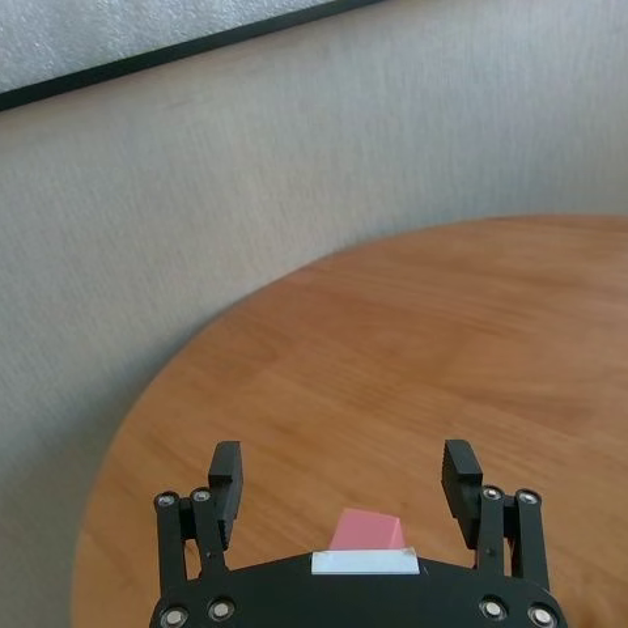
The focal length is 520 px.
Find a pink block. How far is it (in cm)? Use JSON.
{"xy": [361, 530], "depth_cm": 25.7}
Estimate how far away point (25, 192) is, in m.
0.414
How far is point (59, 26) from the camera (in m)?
0.376
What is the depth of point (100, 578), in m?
0.302
